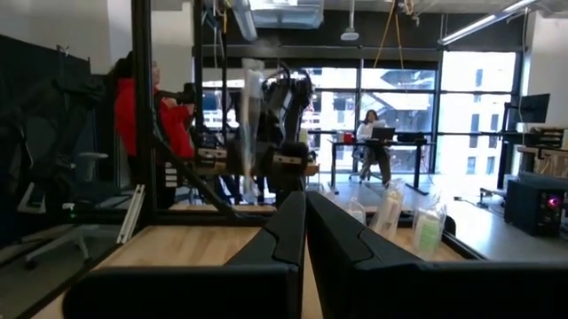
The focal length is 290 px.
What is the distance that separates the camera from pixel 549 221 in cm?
265.1

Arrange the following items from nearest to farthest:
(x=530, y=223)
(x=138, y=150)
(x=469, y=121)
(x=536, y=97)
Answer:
(x=138, y=150) → (x=530, y=223) → (x=536, y=97) → (x=469, y=121)

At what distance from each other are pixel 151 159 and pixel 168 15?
349.4 centimetres

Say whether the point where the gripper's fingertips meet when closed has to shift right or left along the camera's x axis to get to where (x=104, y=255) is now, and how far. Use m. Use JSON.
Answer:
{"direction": "left", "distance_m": 0.364}

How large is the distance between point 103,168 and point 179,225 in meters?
2.52

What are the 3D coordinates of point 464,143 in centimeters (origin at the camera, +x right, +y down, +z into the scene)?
(274.8, -20.7, 432.7)

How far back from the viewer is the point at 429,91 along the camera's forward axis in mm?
4327

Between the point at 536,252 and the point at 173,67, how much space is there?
4.09 m

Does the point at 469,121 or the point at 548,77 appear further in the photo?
the point at 469,121

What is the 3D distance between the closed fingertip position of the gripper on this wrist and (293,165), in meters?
0.38

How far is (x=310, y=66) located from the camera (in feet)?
14.34

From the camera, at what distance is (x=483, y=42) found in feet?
13.17

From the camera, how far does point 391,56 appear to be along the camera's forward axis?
4.18 meters

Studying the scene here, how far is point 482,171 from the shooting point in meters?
4.31

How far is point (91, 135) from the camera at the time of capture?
3042 millimetres

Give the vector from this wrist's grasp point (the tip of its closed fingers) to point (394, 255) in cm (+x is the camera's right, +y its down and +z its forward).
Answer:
(1.3, 0.3, -4.8)

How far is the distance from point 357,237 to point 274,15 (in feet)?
13.53

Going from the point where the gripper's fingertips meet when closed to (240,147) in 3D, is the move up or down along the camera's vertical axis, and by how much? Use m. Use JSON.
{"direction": "up", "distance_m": 0.033}

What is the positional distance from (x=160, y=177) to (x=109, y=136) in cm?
279.7

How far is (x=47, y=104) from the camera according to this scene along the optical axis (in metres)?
2.65

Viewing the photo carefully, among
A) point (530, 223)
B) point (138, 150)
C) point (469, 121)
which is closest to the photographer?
point (138, 150)

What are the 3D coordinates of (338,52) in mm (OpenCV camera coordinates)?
(814, -1509, 4178)

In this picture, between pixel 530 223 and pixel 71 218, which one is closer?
pixel 71 218

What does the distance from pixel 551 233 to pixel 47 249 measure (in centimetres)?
436.2

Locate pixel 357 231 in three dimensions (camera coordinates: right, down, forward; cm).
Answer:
(1.9, 1.9, 7.3)

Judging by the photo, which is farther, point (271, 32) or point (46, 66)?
point (271, 32)

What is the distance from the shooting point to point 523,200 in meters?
2.81
